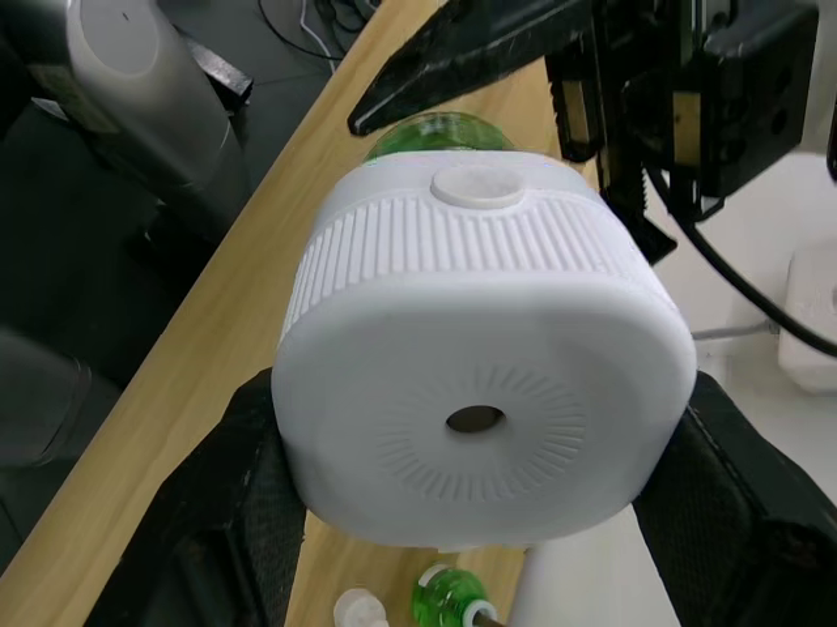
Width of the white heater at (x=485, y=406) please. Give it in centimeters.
Around 5.3 cm, I'd say.
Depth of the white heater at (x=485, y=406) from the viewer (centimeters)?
I'd estimate 7.4 cm.
